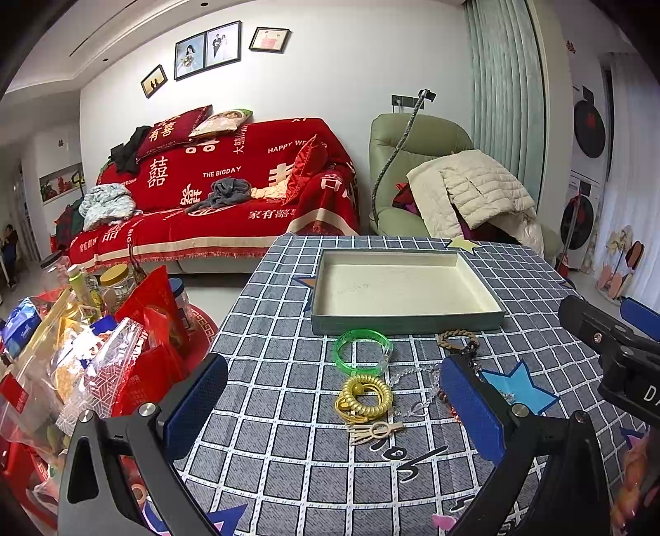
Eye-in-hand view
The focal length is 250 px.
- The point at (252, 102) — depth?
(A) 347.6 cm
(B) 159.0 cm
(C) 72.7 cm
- (B)
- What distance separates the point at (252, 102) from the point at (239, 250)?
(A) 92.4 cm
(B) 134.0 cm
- (B)
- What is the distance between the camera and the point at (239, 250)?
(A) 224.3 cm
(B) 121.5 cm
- (B)
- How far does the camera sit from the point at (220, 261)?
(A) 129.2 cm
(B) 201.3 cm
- (A)
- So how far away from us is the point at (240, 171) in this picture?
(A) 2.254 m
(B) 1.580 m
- (B)
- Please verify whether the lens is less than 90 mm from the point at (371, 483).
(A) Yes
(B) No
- (B)
